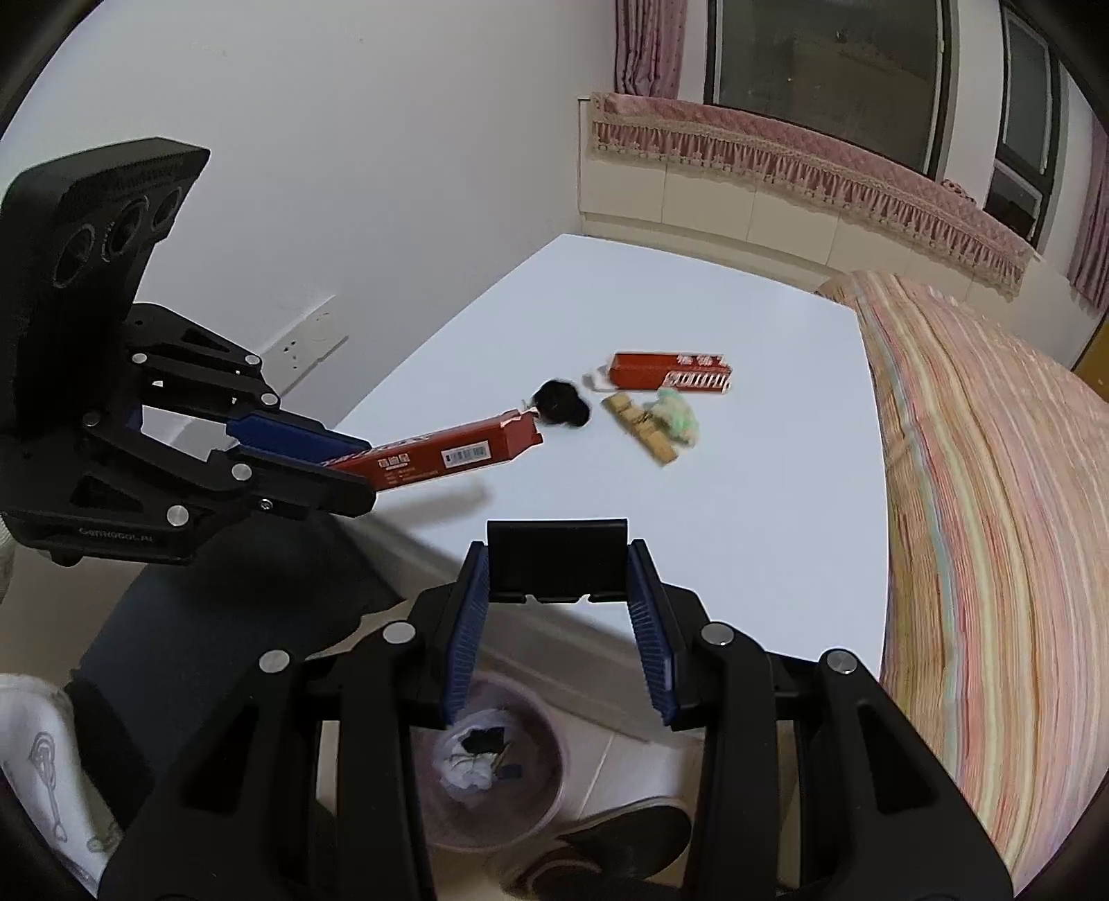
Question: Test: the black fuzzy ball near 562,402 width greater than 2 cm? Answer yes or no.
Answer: Yes

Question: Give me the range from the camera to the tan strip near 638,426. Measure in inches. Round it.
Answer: About 9 in

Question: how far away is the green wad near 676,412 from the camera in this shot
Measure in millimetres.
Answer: About 239 mm

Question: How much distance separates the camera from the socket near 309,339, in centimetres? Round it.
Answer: About 60 cm

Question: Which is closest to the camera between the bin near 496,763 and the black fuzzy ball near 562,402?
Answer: The black fuzzy ball

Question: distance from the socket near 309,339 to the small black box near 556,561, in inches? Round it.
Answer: About 26 in

